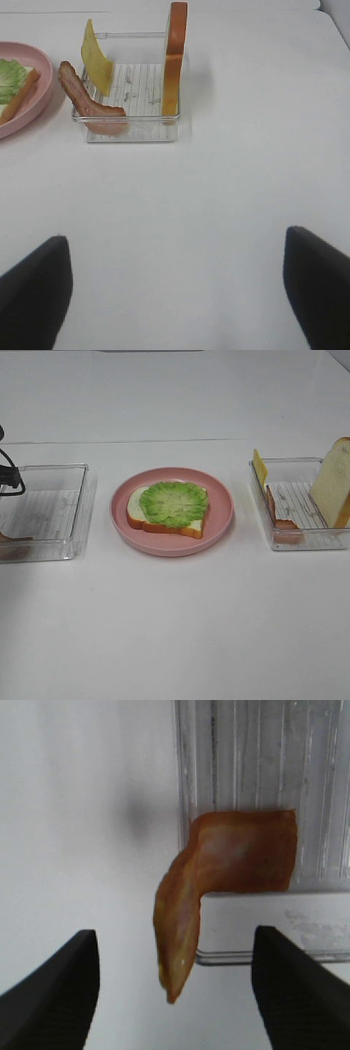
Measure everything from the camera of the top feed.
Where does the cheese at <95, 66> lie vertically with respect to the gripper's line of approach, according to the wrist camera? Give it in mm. 13 mm up.
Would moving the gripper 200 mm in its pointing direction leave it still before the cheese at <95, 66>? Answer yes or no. Yes.
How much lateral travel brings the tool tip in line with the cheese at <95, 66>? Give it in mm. 99 mm to the left.
